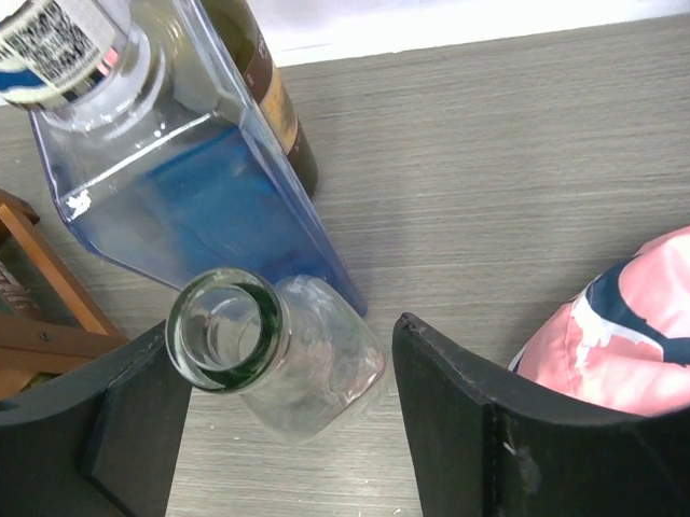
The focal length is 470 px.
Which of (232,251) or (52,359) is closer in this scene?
(232,251)

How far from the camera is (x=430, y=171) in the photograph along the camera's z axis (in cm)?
38.6

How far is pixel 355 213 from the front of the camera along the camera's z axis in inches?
15.14

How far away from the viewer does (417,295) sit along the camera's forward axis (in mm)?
360

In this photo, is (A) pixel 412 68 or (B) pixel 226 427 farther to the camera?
(A) pixel 412 68

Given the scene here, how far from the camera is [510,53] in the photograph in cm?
40.5

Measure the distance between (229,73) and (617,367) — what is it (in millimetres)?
246

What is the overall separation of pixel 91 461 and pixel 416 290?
30.5cm

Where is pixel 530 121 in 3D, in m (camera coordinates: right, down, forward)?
(0.147, -0.109, 0.386)

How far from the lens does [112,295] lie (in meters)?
0.394

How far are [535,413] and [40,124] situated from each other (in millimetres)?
113

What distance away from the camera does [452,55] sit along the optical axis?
1.353 ft

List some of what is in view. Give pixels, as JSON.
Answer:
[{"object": "upright clear bottle", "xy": [319, 373]}]

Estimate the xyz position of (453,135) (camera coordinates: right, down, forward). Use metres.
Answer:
(0.088, -0.101, 0.392)

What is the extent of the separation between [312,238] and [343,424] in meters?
0.206

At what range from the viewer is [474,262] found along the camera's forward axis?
0.361m

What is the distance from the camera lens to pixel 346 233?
38.1cm

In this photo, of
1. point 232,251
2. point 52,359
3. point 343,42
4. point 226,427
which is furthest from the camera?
point 343,42
